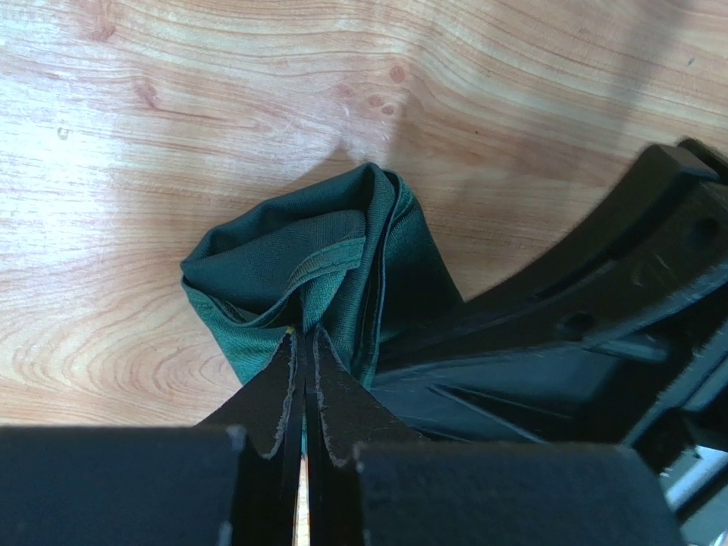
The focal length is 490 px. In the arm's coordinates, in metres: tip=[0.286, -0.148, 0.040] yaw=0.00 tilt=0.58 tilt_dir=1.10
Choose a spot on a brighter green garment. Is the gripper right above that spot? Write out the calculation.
Brighter green garment: pixel (327, 256)
Going straight down, the gripper lands at: (281, 299)
Error right in the picture ≈ 0.004 m
Error up in the picture ≈ 0.028 m
Picture right, in the arm's axes = (cos(yaw), sin(yaw)) = (cos(0.00), sin(0.00)) = (1.000, 0.000)
Picture up, in the arm's axes = (-sin(yaw), cos(yaw)) = (0.000, 1.000)
Move = error right × picture right + error up × picture up = 0.004 × (1.000, 0.000) + 0.028 × (0.000, 1.000) = (0.004, 0.028) m
Target = tip + move = (0.286, -0.148) + (0.004, 0.028) = (0.290, -0.120) m
Distance to move = √(0.004² + 0.028²) = 0.028 m
Lined up (within 0.02 m)? 0.028 ≥ 0.02, so no
